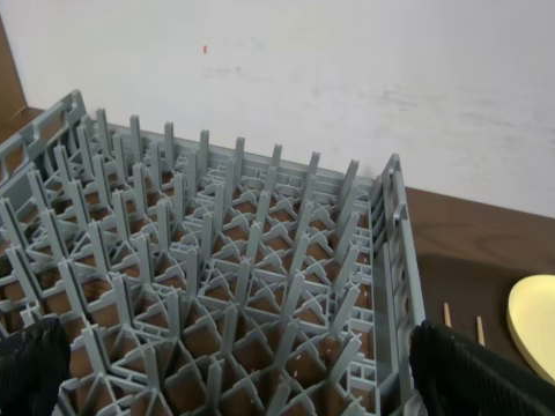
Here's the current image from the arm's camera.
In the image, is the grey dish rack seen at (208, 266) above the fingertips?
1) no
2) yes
2)
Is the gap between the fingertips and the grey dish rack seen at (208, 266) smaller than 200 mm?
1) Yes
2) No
2)
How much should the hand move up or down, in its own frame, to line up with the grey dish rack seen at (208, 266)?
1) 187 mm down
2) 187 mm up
1)
